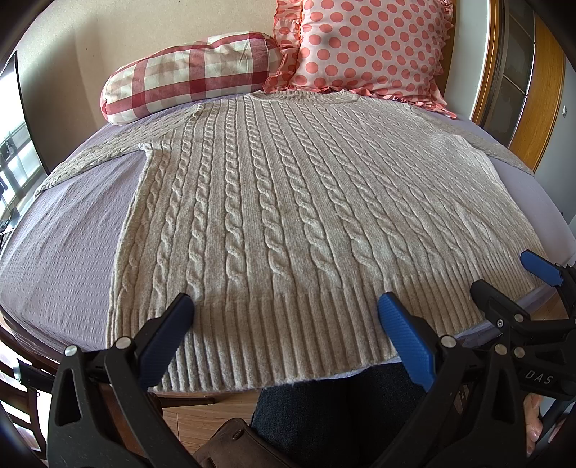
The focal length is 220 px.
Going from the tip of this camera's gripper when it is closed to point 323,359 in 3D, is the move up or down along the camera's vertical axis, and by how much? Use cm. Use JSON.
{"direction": "down", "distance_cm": 2.6}

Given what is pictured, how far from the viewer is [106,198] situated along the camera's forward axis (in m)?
0.187

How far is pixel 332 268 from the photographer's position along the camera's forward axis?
5.06 inches

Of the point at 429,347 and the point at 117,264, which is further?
the point at 117,264

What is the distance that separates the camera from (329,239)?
0.142 meters

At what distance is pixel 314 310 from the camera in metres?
0.112

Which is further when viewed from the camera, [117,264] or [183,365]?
[117,264]

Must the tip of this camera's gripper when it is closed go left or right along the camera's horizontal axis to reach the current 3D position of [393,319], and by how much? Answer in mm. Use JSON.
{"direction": "right", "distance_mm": 51}

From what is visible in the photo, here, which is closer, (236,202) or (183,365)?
(183,365)

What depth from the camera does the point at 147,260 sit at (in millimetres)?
130

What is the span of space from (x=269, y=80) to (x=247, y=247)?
1.417 feet

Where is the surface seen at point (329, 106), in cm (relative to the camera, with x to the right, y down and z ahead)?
(7.4, -22.6, 33.4)

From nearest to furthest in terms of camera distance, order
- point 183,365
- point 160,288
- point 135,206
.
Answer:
point 183,365 < point 160,288 < point 135,206

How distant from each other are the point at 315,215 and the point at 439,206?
0.393ft

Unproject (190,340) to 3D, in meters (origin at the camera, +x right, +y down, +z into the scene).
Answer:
(-0.051, 0.055, 0.100)

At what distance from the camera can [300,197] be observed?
170mm

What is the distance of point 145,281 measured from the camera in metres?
0.120

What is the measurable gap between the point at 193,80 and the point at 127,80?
0.165 meters

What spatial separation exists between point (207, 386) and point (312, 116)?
0.333 m

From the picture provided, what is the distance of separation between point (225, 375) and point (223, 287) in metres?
0.050

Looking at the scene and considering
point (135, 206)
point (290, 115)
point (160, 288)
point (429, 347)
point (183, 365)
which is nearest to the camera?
point (429, 347)

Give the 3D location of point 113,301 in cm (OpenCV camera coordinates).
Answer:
(-11.2, 4.2, 10.5)

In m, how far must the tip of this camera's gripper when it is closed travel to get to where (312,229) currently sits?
0.046

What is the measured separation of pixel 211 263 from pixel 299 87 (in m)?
0.474

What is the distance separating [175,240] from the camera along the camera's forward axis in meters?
0.141

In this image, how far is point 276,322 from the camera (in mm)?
108

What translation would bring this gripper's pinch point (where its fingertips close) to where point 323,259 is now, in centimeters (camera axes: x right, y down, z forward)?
(2.2, -2.0, 0.2)
